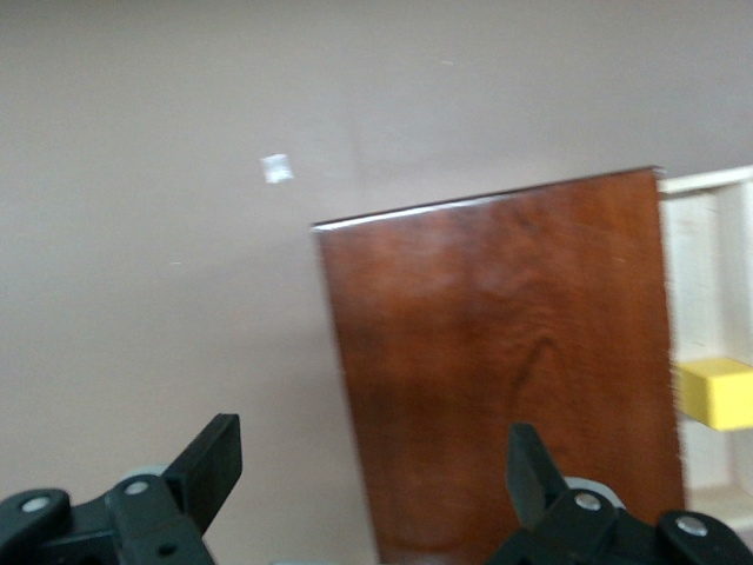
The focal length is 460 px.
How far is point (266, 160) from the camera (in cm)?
53.3
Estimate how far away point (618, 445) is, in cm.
35.8
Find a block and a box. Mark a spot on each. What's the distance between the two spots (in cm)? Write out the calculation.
Block: pixel (719, 392), depth ≈ 41.7 cm
Box: pixel (505, 352), depth ≈ 34.7 cm
Gap in the image plane ≈ 22.3 cm
Depth gap = 41.7 - 34.7 = 7.0 cm
Total distance = sqrt(gap in the image plane^2 + depth gap^2) = sqrt(22.3^2 + 7.0^2) = 23.4 cm
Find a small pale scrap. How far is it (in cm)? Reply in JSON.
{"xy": [277, 170], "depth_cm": 53.4}
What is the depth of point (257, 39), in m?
0.52
